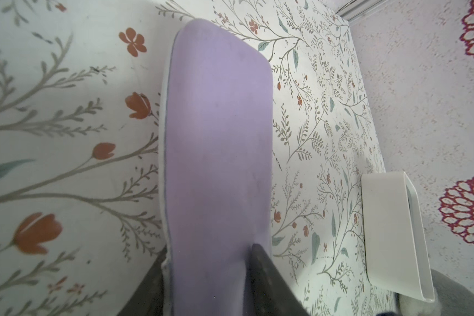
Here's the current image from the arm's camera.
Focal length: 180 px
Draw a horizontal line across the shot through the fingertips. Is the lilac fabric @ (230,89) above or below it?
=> above
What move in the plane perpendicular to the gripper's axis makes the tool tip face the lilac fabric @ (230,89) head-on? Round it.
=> 0.01m right, 0.07m up
